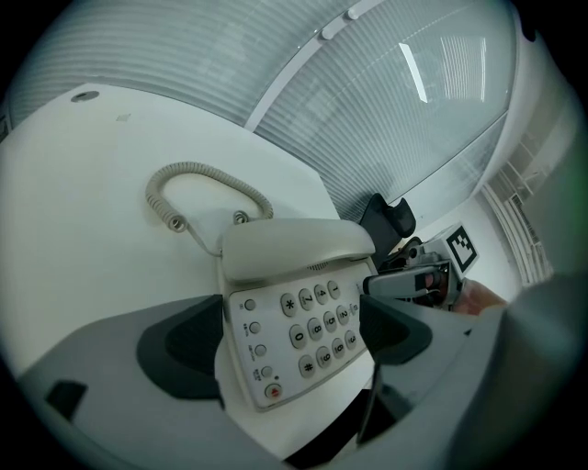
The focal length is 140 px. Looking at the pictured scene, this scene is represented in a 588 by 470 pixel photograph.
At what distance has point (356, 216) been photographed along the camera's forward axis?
3.338ft

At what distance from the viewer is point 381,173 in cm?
65.6

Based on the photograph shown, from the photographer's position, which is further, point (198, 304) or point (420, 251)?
point (420, 251)

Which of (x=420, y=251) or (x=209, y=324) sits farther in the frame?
(x=420, y=251)

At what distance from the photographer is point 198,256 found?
0.407ft

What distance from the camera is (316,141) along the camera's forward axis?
1.472 feet

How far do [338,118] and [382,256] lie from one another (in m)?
0.92

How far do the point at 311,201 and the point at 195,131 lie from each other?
29.6 cm

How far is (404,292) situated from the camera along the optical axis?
13.3 cm

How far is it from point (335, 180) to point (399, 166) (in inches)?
15.78

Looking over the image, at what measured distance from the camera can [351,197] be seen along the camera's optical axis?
0.80 meters

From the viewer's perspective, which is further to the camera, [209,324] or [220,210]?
[220,210]

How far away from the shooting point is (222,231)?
0.15m

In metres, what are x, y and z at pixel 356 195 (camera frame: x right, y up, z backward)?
(0.374, 0.231, -0.794)

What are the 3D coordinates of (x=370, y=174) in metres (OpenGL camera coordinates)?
(0.406, 0.315, -0.656)

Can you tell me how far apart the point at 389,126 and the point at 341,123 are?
22.6 centimetres

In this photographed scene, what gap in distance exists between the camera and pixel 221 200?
17.4cm
